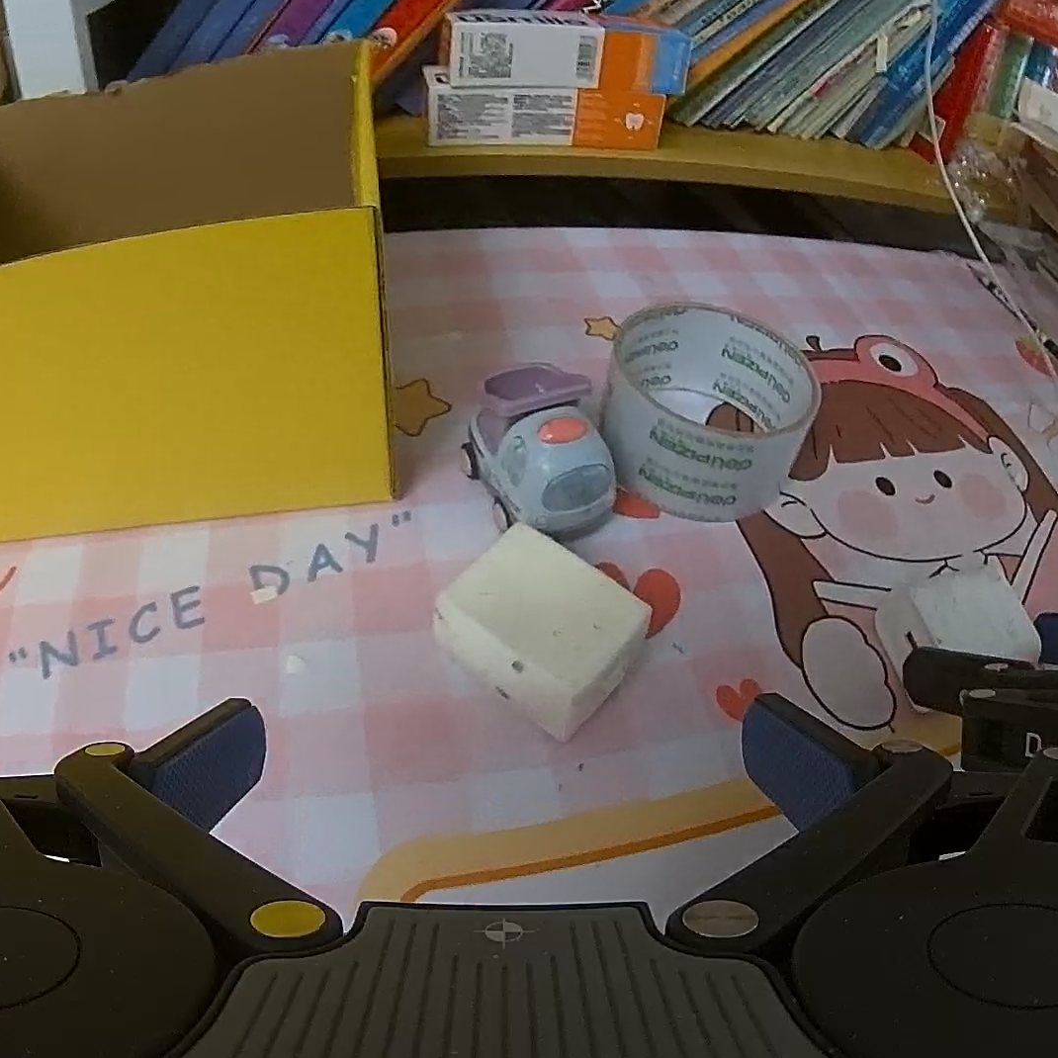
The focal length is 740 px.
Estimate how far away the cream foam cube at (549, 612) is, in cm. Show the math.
Physical size ≈ 4.6 cm
Opposite edges: (490, 686), (588, 564)
Size in the image = √((588 − 490)² + (686 − 564)²) = 156 px
Distance from the camera = focal length × physical size ÷ size in the image = 740 × 4.6 ÷ 156 = 21.8 cm
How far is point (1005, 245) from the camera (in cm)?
44.8
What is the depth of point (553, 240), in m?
0.41
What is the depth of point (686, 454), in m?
0.25
